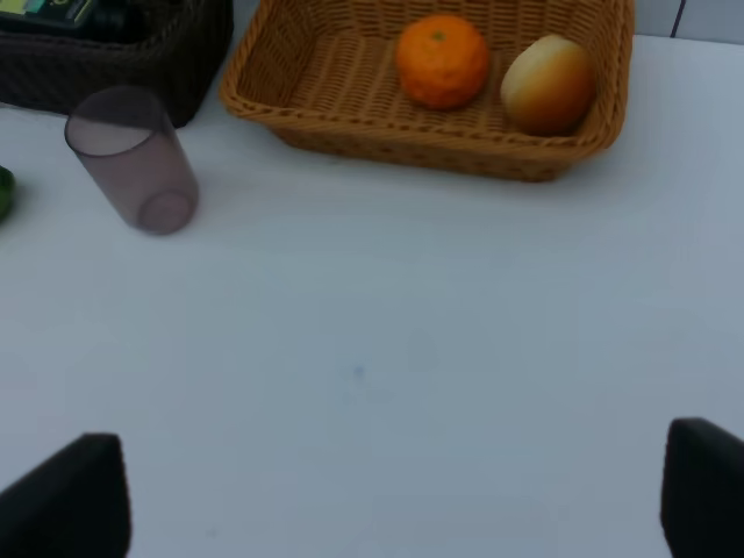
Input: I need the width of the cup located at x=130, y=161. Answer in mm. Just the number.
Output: 65
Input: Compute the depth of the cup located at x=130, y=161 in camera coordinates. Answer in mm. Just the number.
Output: 473
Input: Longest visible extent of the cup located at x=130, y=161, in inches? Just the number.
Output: 4.5
